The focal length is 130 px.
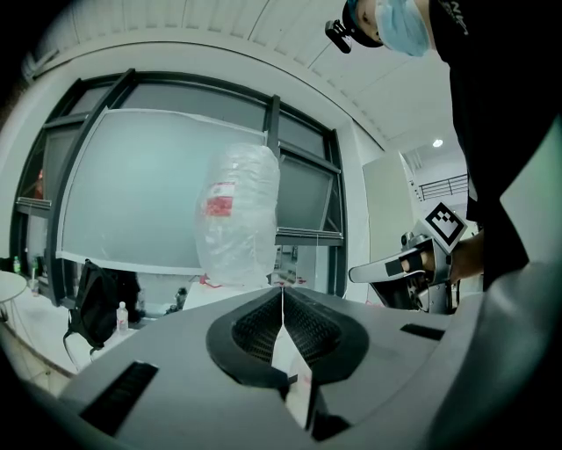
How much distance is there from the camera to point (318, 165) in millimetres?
1505

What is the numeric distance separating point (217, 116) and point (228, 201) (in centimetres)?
133.4

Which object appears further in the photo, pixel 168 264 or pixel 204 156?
pixel 204 156

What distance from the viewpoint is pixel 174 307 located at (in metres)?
0.581

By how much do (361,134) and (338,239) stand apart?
1.717 metres

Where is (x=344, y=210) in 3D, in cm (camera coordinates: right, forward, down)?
(81.9, 159.4, -16.6)

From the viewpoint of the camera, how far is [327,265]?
1668 millimetres

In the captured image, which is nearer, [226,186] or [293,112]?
[226,186]

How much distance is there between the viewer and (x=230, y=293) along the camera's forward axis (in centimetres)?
37.6

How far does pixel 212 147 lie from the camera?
37.90 inches

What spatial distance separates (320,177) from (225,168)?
147.3 centimetres

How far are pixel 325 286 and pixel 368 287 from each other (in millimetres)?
558

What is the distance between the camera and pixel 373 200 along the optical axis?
129.8cm

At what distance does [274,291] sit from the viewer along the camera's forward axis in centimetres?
9.9

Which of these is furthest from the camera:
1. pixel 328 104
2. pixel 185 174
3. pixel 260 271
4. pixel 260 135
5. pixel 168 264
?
pixel 328 104

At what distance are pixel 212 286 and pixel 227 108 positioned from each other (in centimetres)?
168.6

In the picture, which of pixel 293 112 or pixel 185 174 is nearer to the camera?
pixel 185 174

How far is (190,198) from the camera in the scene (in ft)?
2.833

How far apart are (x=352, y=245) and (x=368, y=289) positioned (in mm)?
552

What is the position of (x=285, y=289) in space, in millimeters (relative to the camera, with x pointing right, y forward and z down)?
(4, 102, 54)

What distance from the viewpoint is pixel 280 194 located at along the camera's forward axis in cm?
130.5

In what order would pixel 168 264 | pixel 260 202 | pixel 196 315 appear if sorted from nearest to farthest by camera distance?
pixel 196 315, pixel 260 202, pixel 168 264

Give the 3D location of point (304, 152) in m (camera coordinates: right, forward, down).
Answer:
(0.257, 1.322, -0.765)
